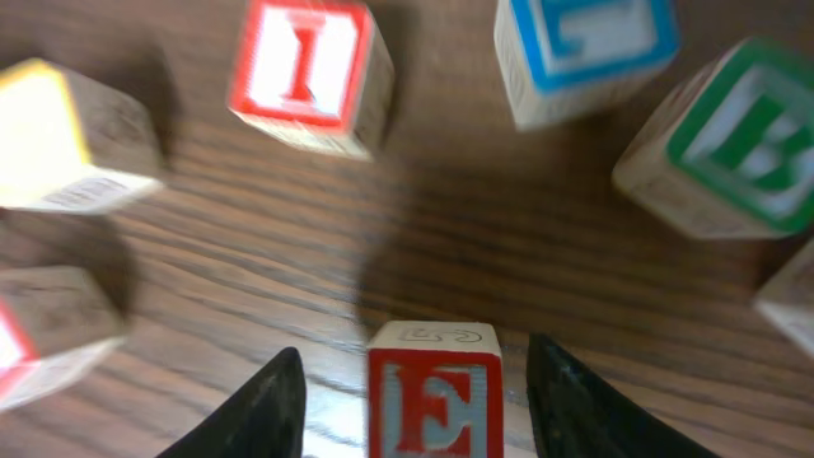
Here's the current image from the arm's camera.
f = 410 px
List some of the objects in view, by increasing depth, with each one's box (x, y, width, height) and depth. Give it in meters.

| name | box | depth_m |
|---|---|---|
| wooden toy block | [613, 39, 201, 200] | 0.083 |
| wooden toy block | [369, 322, 135, 136] | 0.087 |
| wooden toy block | [495, 0, 184, 131] | 0.088 |
| wooden toy block | [229, 0, 165, 159] | 0.096 |
| wooden toy block | [0, 59, 162, 155] | 0.103 |
| wooden toy block | [755, 242, 59, 115] | 0.108 |
| wooden toy block | [0, 266, 125, 145] | 0.113 |

